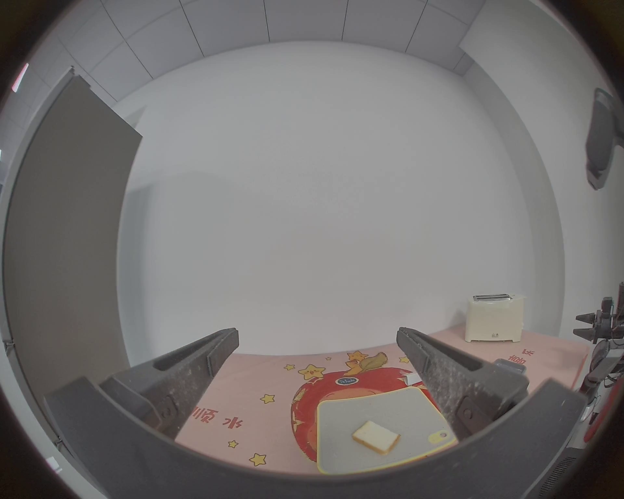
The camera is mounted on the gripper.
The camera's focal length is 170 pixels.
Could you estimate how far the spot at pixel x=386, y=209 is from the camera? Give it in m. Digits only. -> 0.667
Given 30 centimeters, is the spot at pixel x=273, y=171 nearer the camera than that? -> No
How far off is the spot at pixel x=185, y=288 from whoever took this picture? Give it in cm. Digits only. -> 60.1
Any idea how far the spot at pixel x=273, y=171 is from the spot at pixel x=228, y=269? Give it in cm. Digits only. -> 43.1
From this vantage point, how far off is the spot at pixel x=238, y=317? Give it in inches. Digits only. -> 23.6
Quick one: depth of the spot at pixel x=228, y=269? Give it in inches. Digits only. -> 24.4
